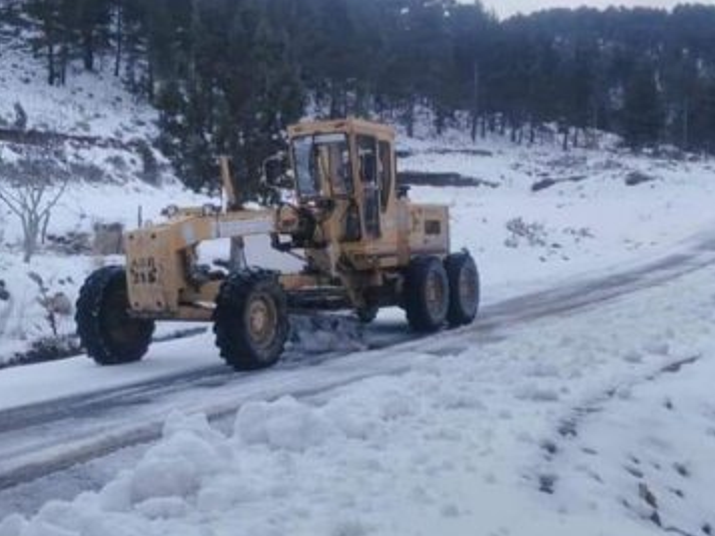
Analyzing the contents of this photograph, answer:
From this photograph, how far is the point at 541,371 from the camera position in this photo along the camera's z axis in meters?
10.7

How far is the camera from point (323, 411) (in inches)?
321

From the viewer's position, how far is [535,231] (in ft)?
131

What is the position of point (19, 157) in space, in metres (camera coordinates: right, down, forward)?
(-9.08, -2.98, 30.59)

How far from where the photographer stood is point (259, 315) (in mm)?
13147

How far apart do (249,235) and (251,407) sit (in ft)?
22.1

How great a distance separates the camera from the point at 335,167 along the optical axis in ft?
51.3

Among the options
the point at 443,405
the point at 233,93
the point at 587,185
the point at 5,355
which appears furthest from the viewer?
the point at 587,185

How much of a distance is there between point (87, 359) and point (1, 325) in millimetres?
2213

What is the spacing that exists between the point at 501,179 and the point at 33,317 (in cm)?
5515

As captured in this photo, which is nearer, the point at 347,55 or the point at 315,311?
the point at 315,311

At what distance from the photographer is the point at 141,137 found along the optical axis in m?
52.2

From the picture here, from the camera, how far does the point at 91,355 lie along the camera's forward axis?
13.8 m

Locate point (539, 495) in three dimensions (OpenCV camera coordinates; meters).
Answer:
(1.12, 1.40, 7.00)

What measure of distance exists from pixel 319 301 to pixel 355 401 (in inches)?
268

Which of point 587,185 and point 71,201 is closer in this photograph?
point 71,201

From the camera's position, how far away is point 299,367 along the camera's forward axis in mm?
13388

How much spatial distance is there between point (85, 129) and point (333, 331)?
37.8 metres

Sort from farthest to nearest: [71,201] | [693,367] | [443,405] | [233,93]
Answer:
1. [71,201]
2. [233,93]
3. [693,367]
4. [443,405]

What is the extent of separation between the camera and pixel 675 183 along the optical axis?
6387 centimetres

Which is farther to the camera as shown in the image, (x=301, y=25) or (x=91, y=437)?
(x=301, y=25)

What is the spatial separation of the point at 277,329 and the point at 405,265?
4170mm

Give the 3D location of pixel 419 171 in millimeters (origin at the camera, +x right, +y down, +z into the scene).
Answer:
(3894, -6091, 71350)
